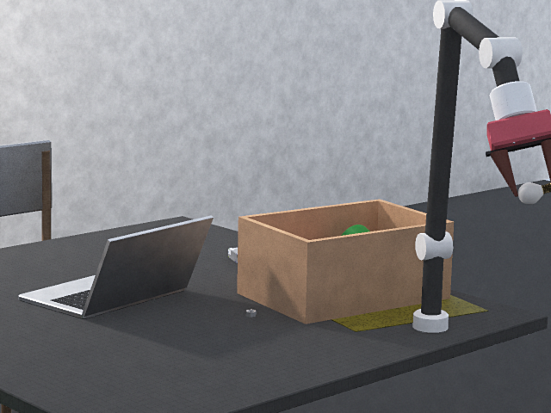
The bulb at pixel (533, 192) appears at a camera distance of two hundred forty-four centimetres.
For the spot at pixel (186, 390) versus the laptop at pixel (131, 272), closer to the camera is the spot at pixel (186, 390).
Between the spot at pixel (248, 298) and the spot at pixel (548, 286), the one more in the foreground is the spot at pixel (248, 298).
The picture puts the spot at pixel (371, 220) at a depth of three hundred twenty-eight centimetres.
A string stretched from the laptop at pixel (131, 272) to the bulb at pixel (533, 192) would measure ninety centimetres.
From where the picture was taken, the spot at pixel (95, 311) is about two hundred ninety-four centimetres away.
